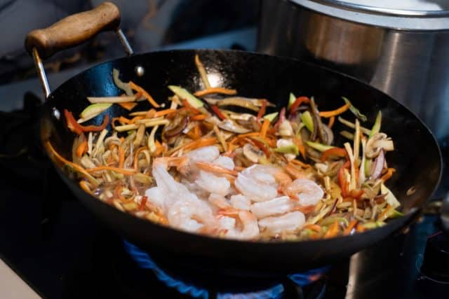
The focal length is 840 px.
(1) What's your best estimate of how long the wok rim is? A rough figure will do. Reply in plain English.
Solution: My estimate is 30 cm.
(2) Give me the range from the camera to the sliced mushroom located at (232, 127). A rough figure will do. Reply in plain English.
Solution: Roughly 84 cm from the viewpoint.
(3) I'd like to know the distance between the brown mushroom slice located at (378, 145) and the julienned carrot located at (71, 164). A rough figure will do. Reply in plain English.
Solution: roughly 29 cm
